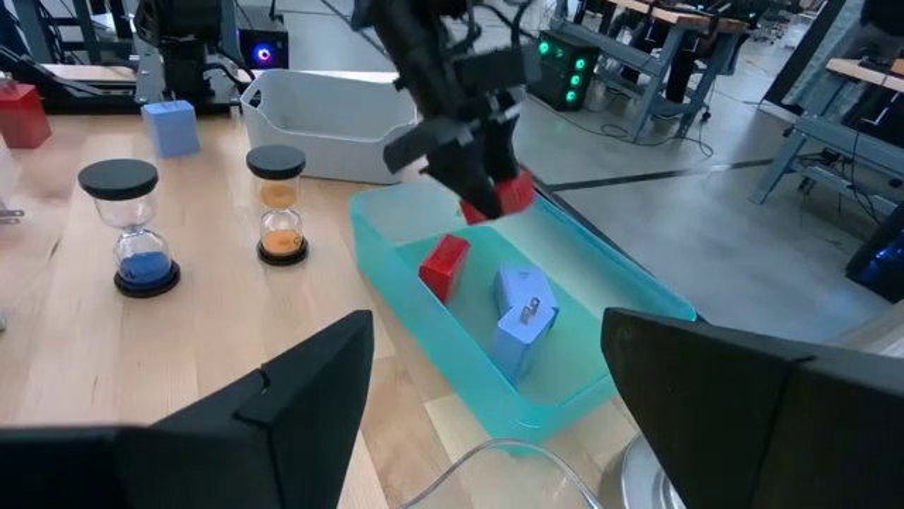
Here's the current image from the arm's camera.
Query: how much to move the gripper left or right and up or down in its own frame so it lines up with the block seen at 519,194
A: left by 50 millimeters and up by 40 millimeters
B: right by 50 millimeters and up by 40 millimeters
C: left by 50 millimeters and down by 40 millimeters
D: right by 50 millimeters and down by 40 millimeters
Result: D
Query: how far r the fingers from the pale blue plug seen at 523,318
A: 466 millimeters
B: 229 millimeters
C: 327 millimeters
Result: B
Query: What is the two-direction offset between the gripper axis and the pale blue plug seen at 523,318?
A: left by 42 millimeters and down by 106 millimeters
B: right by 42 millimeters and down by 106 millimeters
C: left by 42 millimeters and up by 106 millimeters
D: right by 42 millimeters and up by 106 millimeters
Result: B
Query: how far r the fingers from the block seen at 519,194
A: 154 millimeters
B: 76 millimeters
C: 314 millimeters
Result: C
